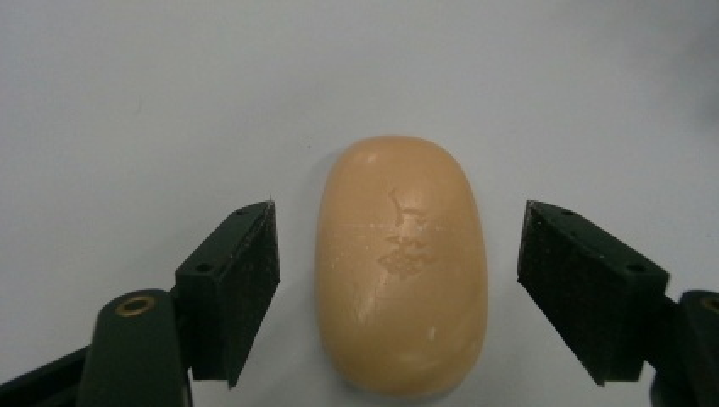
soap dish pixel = Not found.
soap bar in frame = Yes.
